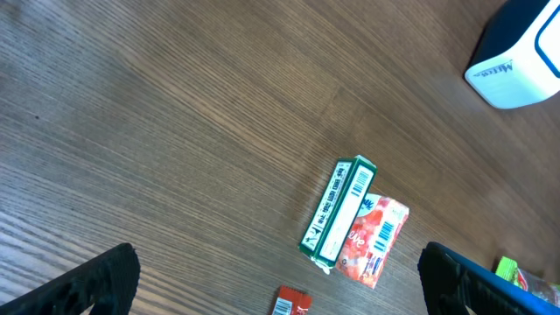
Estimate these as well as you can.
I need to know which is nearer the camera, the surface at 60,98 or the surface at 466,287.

the surface at 466,287

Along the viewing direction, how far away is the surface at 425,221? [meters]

0.324 m

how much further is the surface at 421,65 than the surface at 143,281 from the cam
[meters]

0.103 m

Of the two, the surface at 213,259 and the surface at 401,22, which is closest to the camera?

the surface at 213,259

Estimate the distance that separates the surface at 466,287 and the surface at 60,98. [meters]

0.244 m

